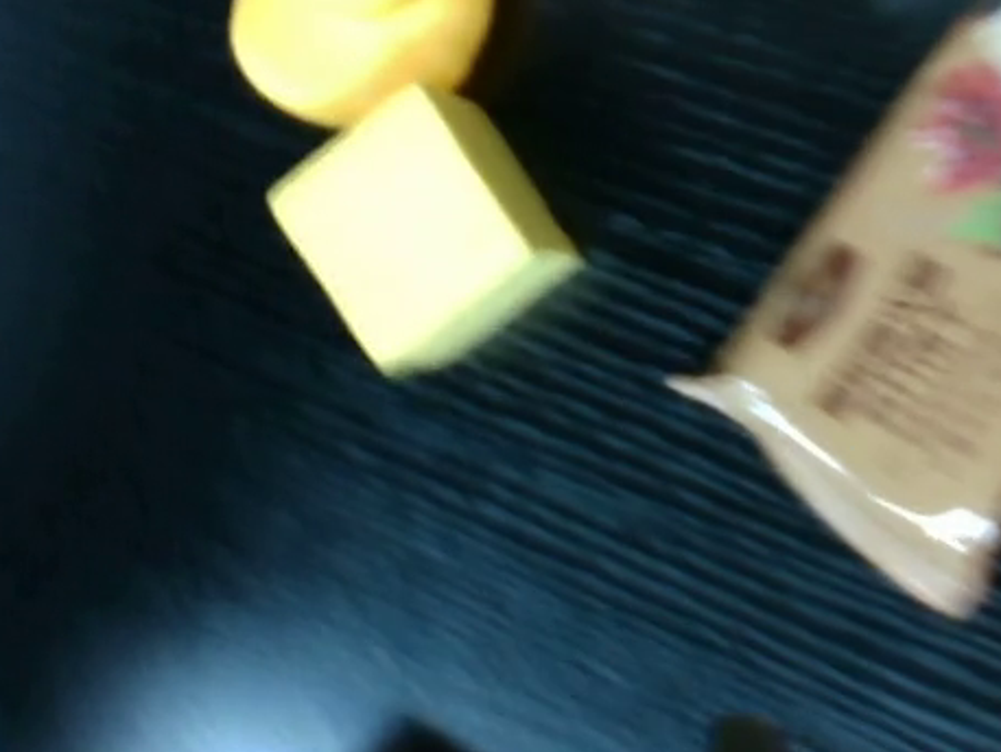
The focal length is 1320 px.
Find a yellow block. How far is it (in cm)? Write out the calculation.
Location: (420, 224)
Edge pixels: (328, 292), (518, 164)
Apparent span = sqrt((518 - 328)^2 + (292 - 164)^2) = 229 px
Real span: about 4.4 cm
Distance = focal length * real span / apparent span = 1320 * 4.4 / 229 = 25.4 cm
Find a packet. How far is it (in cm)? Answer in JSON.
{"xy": [842, 366], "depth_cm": 23.2}
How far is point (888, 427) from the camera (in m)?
0.227
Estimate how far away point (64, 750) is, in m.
0.303
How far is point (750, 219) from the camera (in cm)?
25.1
